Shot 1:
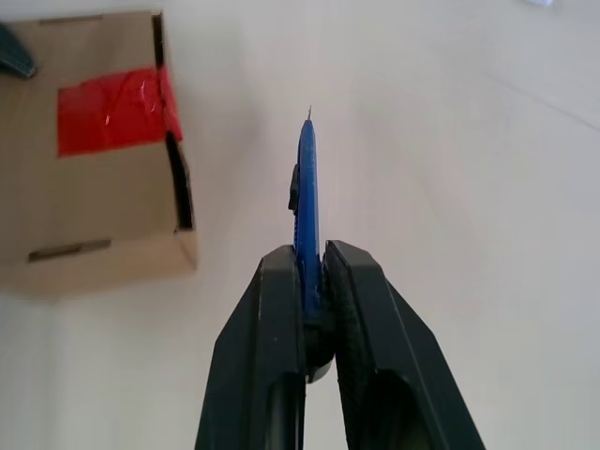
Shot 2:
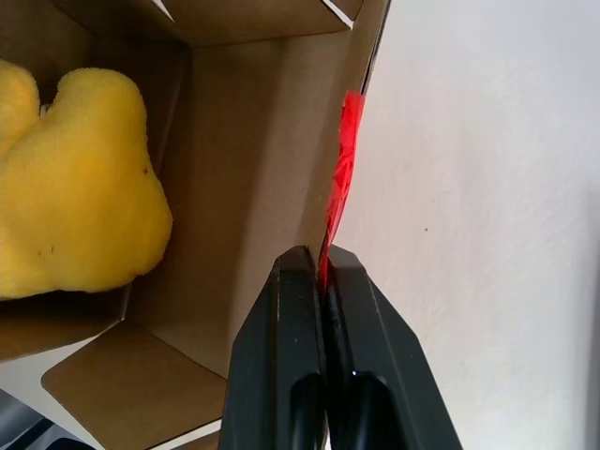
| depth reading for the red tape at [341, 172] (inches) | 3.0 |
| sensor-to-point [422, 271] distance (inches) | 7.0 |
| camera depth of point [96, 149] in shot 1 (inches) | 7.3 |
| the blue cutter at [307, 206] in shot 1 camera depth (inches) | 4.0 |
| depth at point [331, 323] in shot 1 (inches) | 2.9 |
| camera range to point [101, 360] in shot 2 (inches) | 5.4 |
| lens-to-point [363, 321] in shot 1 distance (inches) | 2.4 |
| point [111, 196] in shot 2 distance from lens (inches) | 5.1 |
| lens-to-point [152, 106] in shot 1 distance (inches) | 7.8 |
